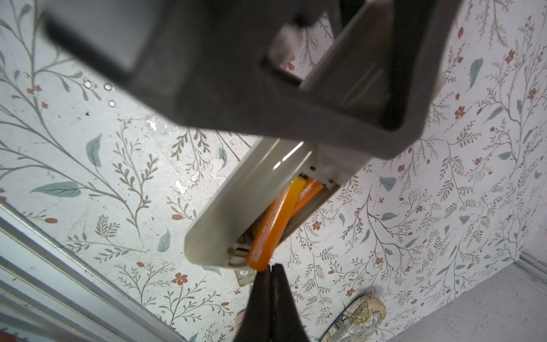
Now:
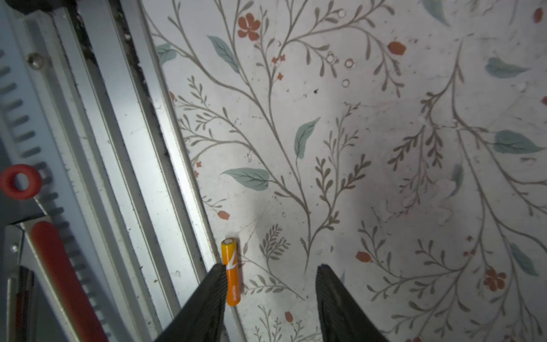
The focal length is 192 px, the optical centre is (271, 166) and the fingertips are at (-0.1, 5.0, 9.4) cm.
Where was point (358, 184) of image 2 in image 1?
[154, 175]
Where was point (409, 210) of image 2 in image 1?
[197, 182]
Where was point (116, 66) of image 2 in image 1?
out of view
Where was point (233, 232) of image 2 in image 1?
[67, 229]
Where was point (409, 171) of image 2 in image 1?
[188, 158]
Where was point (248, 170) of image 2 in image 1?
[55, 185]
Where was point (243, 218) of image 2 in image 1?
[70, 218]
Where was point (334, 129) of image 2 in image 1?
[118, 141]
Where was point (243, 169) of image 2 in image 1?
[50, 185]
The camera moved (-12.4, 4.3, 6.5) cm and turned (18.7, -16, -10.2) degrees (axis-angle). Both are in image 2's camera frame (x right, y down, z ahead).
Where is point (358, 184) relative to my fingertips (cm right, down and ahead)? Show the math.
Match in image 1: (154, 175)
Lens distortion: small
Without the rotation = (154, 175) rotated by (-18.7, 16, 10.2) degrees = (209, 220)
Disparity in x = 209 - 358 = -149 px
Pixels from centre = 209 - 271 = -62 px
Depth = (focal length * move right - pixels from centre * move ahead) / disparity = (192 * (-12.4) - (-62) * 6.5) / (-149) = (-2380.8 - (-403)) / (-149) = -1977.8 / (-149) = 13.3 cm
Right of the camera = (x - centre x) * depth / focal length = (358 - 271) * 13.3 / 192 = 6.0 cm
Down from the camera = (y - centre y) * depth / focal length = (184 - 166) * 13.3 / 192 = 1.2 cm
From the fingertips = (right, down, depth) - fingertips = (6.0, 1.2, 13.3) - (-0.1, 5.0, 9.4) = (6.1, -3.8, 3.9) cm
Is that point where the fingertips would close? no
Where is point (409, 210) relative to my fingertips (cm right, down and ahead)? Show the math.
Match in image 1: (197, 182)
Lens distortion: small
Without the rotation = (197, 182) rotated by (-18.7, 16, 10.2) degrees = (244, 237)
Disparity in x = 244 - 409 = -165 px
Pixels from centre = 244 - 271 = -27 px
Depth = (focal length * move right - pixels from centre * move ahead) / disparity = (192 * (-12.4) - (-27) * 6.5) / (-165) = (-2380.8 - (-175.5)) / (-165) = -2205.3 / (-165) = 13.4 cm
Right of the camera: about 9.7 cm
Down from the camera: about 2.8 cm
From the fingertips = (right, down, depth) - fingertips = (9.7, 2.8, 13.4) - (-0.1, 5.0, 9.4) = (9.8, -2.2, 4.0) cm
Is that point where the fingertips would close? no
